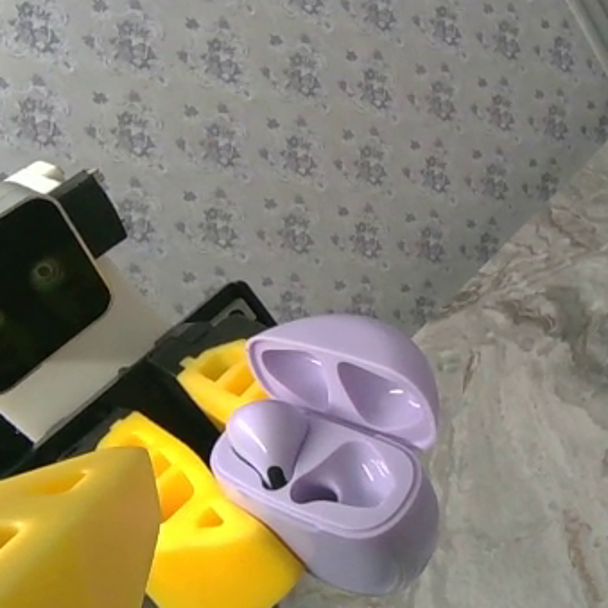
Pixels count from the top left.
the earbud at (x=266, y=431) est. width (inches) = 0.5
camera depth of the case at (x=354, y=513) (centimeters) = 12.5
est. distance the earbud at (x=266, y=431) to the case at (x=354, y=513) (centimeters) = 2.3
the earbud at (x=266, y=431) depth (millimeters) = 133
